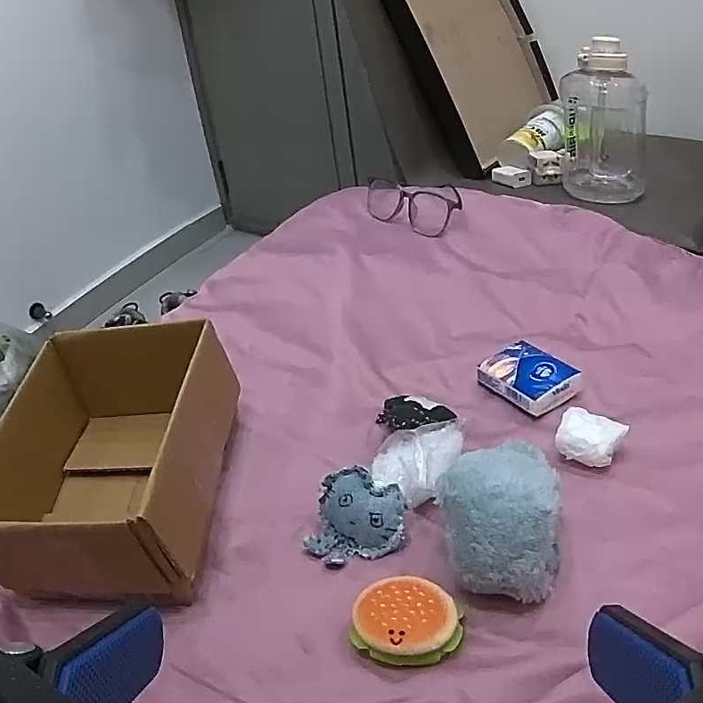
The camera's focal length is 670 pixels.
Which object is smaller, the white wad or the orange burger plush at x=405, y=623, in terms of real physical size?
The white wad
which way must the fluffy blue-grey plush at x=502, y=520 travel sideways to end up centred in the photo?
Left
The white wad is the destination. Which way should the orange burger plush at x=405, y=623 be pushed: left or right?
Right
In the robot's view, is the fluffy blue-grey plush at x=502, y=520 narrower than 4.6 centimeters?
No
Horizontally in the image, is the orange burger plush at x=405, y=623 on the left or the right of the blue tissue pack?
Left
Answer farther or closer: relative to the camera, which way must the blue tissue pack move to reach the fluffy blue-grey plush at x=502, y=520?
Closer
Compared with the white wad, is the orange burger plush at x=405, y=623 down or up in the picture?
Down
